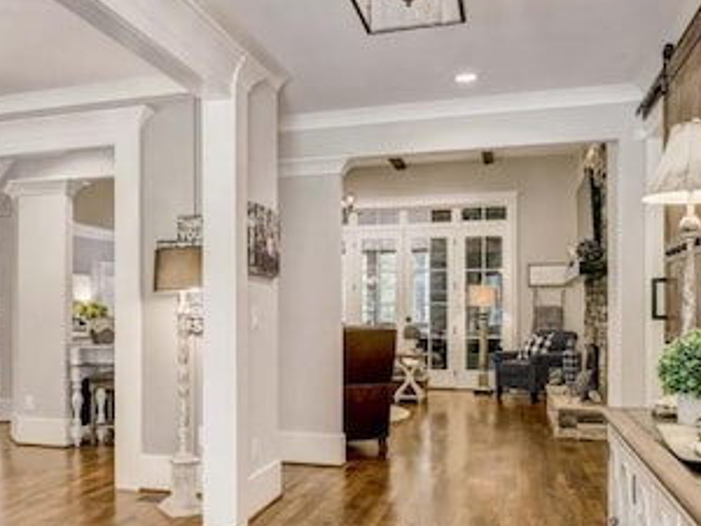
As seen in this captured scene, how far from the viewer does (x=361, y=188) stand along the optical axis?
11112mm

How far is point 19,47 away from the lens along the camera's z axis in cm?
421

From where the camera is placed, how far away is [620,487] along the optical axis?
9.01 ft

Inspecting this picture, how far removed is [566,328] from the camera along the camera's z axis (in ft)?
34.5

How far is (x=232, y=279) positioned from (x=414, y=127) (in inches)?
88.6

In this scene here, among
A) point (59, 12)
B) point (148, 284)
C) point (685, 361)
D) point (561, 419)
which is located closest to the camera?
point (685, 361)

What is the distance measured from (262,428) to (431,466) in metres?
1.70

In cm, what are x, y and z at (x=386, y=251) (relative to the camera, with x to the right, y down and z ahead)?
(47, -15, 1133)

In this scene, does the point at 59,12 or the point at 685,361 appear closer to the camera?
the point at 685,361

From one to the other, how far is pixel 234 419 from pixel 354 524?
33.9 inches

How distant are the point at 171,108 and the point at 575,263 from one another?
5680mm

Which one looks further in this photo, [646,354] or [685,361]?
[646,354]

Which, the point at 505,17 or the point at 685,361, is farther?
the point at 505,17

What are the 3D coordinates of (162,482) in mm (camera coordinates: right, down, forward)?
(-1213, 1416, 4916)

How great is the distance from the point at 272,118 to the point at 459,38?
4.08 ft

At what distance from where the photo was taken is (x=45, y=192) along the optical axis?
685 centimetres

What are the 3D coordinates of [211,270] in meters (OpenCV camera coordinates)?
(-0.74, 0.04, 4.12)

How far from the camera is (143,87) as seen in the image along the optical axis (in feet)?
16.0

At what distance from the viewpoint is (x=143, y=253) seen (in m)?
5.09

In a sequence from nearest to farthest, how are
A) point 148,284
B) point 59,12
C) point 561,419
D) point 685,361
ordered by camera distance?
point 685,361, point 59,12, point 148,284, point 561,419

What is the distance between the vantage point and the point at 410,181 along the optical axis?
1092 centimetres

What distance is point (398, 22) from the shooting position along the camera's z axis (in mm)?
2704

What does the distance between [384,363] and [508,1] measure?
3146mm
